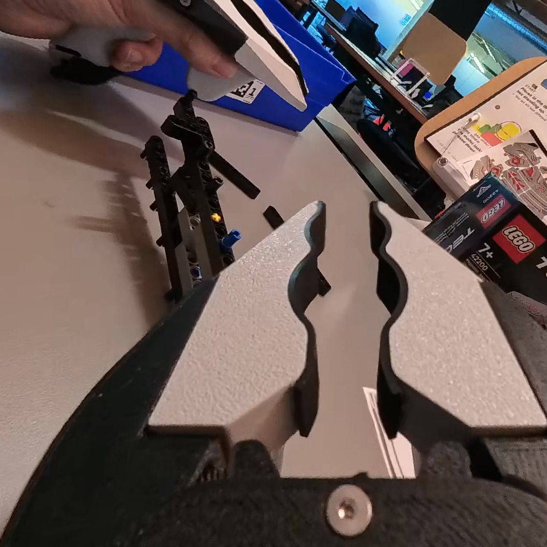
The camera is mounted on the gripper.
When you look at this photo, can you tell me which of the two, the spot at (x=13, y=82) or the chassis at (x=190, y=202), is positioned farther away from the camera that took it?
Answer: The spot at (x=13, y=82).
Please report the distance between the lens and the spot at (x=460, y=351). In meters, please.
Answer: About 0.072 m.
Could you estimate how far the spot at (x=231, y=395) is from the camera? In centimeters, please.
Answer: About 7.2 cm.
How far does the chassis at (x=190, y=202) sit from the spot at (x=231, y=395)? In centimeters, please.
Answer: About 14.0 cm.
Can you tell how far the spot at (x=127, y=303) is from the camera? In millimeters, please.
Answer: About 195 mm.
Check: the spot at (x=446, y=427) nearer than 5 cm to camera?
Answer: No.
